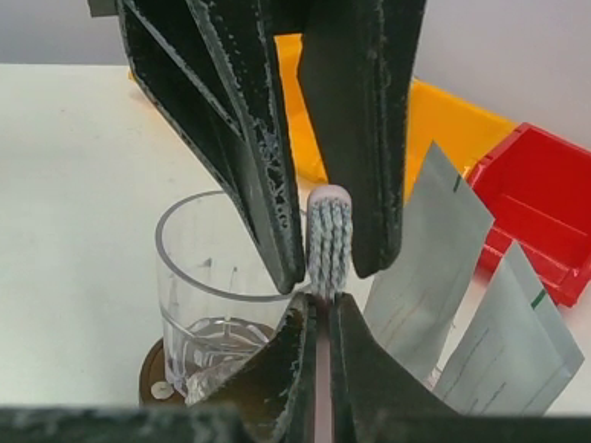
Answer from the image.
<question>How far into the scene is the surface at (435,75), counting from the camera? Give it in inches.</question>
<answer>35.1in</answer>
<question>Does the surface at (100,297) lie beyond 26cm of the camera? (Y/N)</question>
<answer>Y</answer>
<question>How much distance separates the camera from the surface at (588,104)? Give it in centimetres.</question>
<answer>67.0cm</answer>
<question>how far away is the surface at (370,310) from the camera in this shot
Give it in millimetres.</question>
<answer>218mm</answer>
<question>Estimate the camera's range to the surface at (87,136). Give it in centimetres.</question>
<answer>56.2cm</answer>
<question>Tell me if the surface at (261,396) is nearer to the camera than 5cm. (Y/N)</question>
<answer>N</answer>
